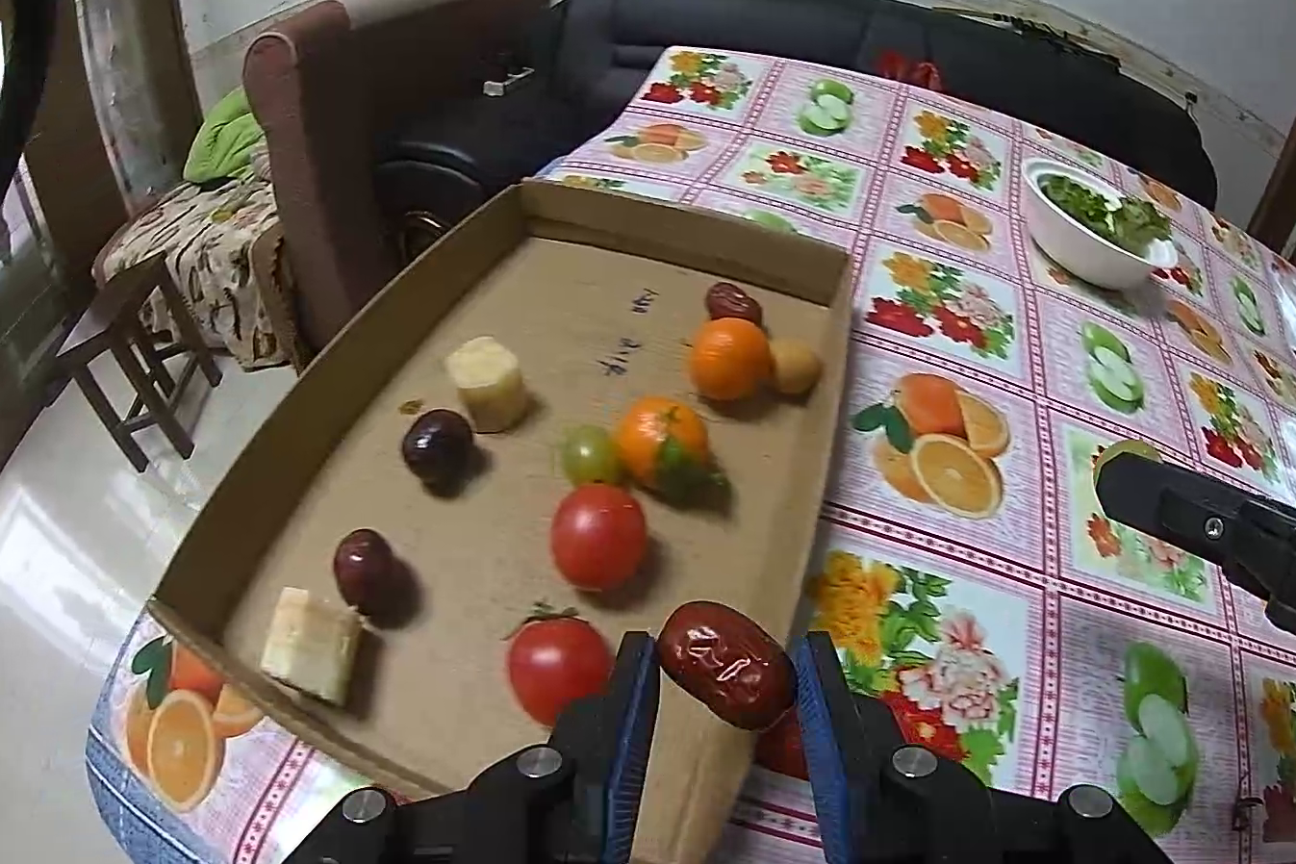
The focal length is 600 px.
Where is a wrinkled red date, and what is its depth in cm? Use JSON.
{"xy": [724, 672], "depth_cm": 11.3}
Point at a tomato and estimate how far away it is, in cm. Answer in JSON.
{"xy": [558, 670], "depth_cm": 15.7}
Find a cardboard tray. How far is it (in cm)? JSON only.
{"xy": [274, 482], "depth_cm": 19.2}
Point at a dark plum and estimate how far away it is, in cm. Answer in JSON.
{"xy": [363, 571], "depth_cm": 16.9}
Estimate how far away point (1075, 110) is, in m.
1.073
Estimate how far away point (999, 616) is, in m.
0.216
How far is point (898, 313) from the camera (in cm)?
33.0
